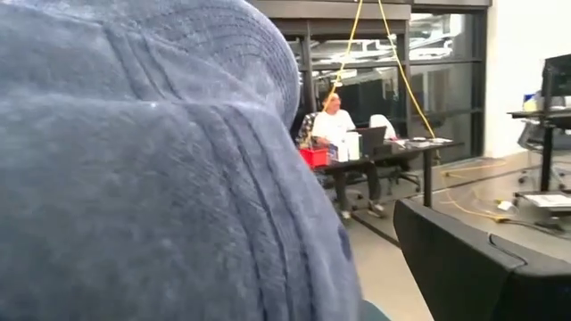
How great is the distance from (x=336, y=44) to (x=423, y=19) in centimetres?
162.7

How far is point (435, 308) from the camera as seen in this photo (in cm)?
8.3

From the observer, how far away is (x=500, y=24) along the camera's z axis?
182.19 inches

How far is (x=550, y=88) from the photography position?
2.755 metres

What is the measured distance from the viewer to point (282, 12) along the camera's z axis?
3.632 meters

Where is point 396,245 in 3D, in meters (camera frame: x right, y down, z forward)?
(0.982, 0.789, 2.703)

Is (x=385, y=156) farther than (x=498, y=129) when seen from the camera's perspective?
No

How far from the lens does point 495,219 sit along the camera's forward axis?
3033mm

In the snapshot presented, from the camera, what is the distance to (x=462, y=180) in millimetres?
4418

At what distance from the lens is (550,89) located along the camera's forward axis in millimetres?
2759

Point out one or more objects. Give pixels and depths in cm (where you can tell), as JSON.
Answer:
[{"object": "cap", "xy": [134, 160]}, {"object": "person", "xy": [335, 125], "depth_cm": 331.3}]

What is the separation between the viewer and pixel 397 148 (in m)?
3.029

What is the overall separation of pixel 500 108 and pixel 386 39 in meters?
2.313

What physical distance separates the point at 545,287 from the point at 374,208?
3.652 m

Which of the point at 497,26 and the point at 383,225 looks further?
the point at 497,26

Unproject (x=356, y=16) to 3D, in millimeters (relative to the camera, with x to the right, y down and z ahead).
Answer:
(893, -1988, 3965)

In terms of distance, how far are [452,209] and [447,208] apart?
64 mm

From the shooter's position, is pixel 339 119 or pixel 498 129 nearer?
pixel 339 119
